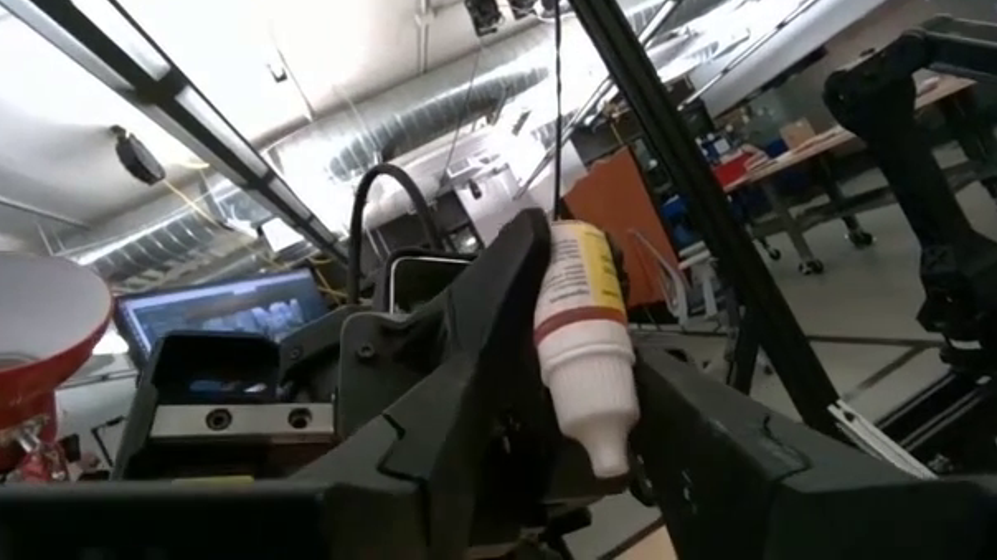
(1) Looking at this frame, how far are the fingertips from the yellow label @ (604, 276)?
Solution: 2.1 cm
